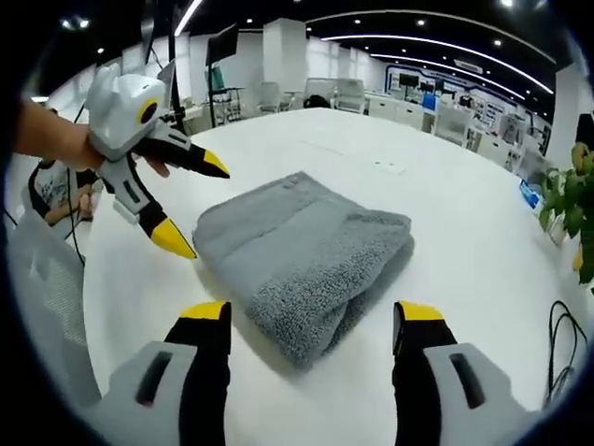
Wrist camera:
what is distance of the spot at (435, 275) to the camera
Give it in m.
0.18 m

If I'm looking through this camera, how far away is the spot at (339, 61), in m?
4.38 m

Which of these two is further from the camera: the spot at (194, 67), the spot at (374, 103)?
The spot at (194, 67)

depth from camera for the spot at (469, 251)
Give it in m.
0.19 m

Give the depth of the spot at (372, 252) relative to the camera. Give it in m.
0.15 m

Report the point-to-point distance between the spot at (372, 252) and the spot at (194, 67). Give it in m.
5.16 m

For this image, determine the depth of the spot at (276, 77). Give it in m.
3.54 m

